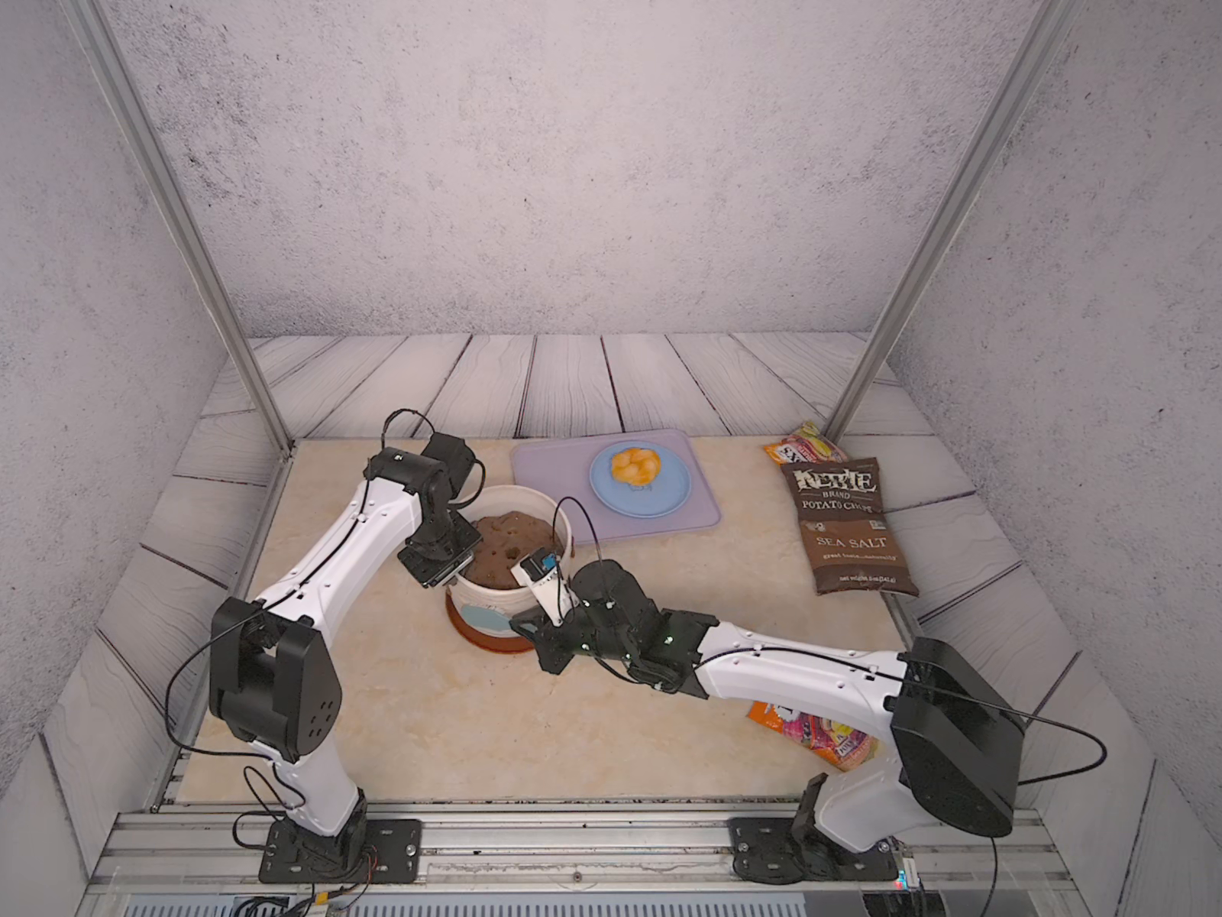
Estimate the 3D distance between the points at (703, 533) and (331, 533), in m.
0.751
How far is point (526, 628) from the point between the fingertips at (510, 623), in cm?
2.5
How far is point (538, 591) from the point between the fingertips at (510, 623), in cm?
10.8
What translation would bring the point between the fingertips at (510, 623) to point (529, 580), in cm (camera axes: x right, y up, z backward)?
2.6, 7.4, 8.2
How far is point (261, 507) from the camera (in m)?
1.189
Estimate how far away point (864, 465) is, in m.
1.118
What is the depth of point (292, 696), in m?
0.454
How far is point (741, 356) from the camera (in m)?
1.114
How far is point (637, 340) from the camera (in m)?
1.084
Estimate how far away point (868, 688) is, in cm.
46.8
